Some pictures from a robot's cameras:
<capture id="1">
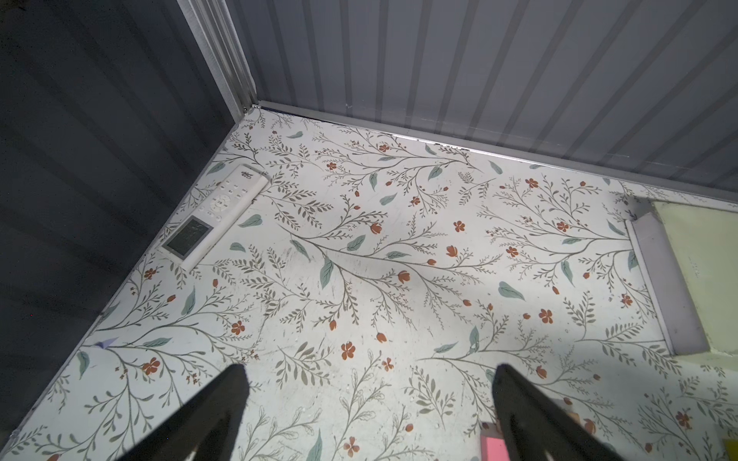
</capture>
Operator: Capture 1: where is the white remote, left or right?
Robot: Left
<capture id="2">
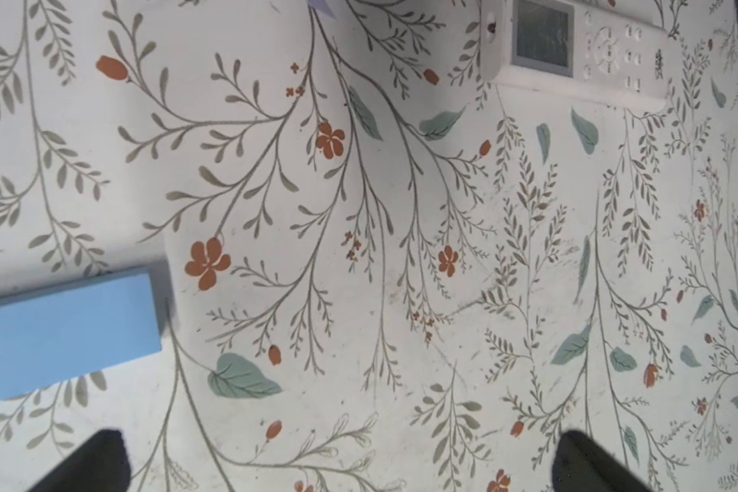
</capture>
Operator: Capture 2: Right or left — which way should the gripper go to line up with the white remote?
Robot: Right
